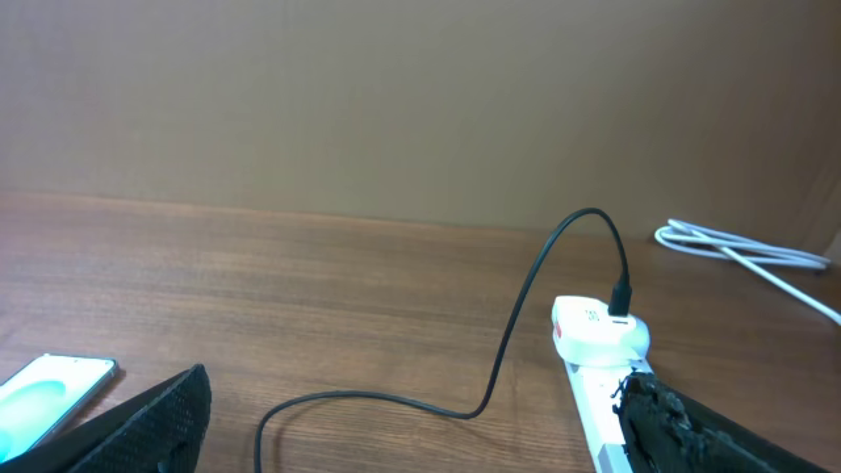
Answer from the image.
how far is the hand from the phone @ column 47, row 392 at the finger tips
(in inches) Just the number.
13.9

